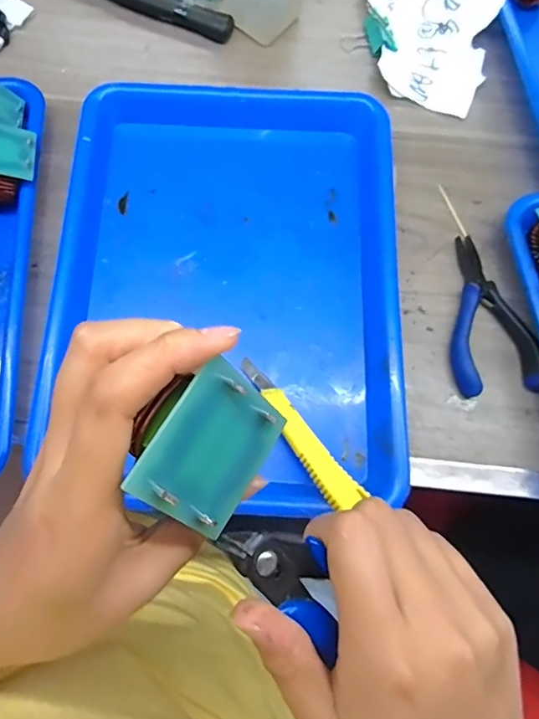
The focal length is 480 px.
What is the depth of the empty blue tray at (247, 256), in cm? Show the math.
Edges: (368, 96), (371, 494)
True size ≈ 30.3 cm
Apparent size = √((371 − 368)² + (494 − 96)²) = 398 px
Distance from the camera = focal length × true size / apparent size = 480 × 30.3 / 398 = 36.5 cm
